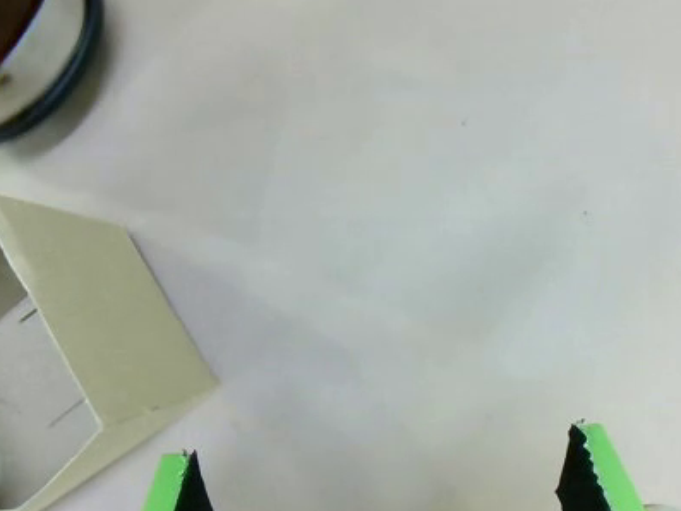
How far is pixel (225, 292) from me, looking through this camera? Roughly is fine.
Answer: 25 cm
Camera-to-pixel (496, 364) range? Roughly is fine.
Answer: 23 cm
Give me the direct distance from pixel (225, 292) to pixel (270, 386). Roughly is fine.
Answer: 4 cm
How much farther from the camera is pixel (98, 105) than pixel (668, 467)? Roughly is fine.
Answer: 6 cm
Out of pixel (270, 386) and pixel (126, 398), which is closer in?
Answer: pixel (126, 398)
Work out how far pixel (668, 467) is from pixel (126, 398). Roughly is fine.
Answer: 20 cm
